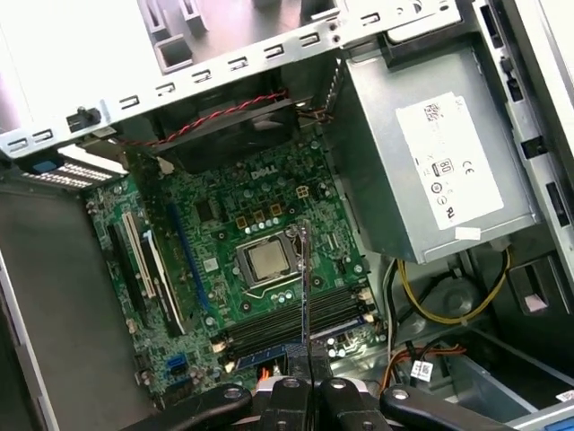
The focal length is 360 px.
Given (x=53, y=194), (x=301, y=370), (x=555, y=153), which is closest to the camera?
(x=301, y=370)

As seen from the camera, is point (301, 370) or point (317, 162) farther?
point (317, 162)

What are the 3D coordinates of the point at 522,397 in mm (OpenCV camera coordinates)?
(158, 118, 234)

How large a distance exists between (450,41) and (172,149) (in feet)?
0.601

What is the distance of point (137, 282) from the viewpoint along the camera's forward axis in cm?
35.2

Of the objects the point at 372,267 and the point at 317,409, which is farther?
the point at 372,267

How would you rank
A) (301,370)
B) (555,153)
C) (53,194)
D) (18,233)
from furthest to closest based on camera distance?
(53,194) → (18,233) → (555,153) → (301,370)

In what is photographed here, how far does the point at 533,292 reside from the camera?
21.9 centimetres

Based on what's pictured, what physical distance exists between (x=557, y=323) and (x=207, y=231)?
29.4 cm

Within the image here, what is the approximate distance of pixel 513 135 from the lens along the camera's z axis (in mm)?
212

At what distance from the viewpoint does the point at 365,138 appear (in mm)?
235

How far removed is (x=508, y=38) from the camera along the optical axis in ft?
0.682

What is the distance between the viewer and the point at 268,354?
335 millimetres

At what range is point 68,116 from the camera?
20.1 centimetres

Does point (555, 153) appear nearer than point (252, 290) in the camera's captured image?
Yes

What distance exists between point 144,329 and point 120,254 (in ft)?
0.259

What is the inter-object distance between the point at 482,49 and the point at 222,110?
6.34 inches

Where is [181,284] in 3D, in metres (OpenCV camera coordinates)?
(-0.089, 0.056, 0.305)

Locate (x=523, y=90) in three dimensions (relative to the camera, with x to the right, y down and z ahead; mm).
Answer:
(140, -76, 207)

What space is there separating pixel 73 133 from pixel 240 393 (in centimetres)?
17.7

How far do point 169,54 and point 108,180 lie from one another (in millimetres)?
139

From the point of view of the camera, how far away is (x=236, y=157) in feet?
1.032

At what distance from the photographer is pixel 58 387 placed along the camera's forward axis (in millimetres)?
246
